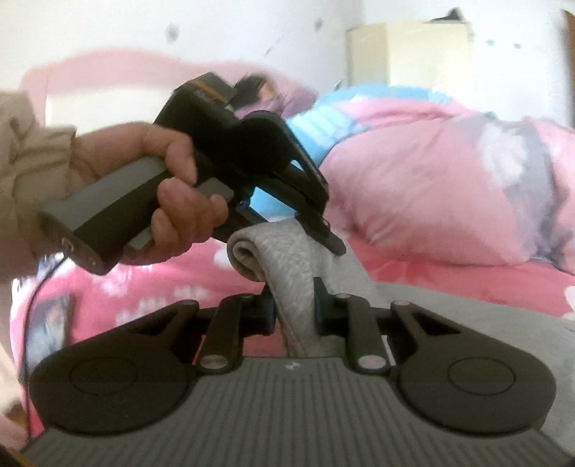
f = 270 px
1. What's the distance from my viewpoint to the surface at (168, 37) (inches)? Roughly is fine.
36 in.
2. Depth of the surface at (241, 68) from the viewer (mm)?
1240 mm.
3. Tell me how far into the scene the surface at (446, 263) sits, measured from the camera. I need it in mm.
352 mm.
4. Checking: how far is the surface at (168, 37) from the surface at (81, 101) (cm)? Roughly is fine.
51 cm.
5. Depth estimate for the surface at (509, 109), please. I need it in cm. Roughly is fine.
150 cm.
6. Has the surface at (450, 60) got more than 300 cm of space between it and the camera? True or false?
False.
